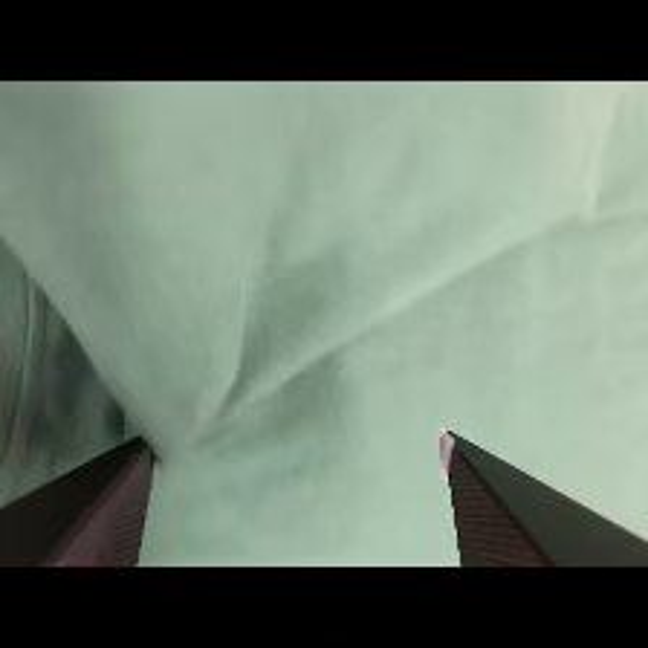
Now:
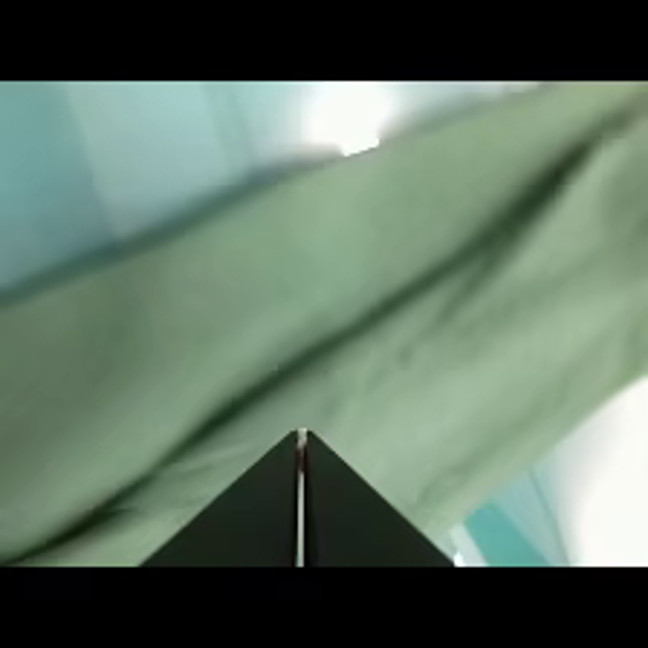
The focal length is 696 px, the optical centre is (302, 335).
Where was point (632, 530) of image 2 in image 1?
out of view
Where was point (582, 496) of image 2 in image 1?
out of view
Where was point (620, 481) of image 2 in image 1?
out of view
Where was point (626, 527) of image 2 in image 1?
out of view
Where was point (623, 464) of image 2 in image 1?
out of view
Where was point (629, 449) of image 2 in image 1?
out of view
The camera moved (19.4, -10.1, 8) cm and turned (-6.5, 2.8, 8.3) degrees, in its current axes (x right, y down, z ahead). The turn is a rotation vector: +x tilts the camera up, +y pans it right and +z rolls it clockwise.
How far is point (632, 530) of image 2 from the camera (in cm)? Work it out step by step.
In image 1: out of view, so can't triangulate
Estimated depth ≈ 43.5 cm
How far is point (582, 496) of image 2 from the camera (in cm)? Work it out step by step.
In image 1: out of view, so can't triangulate
Estimated depth ≈ 40.2 cm
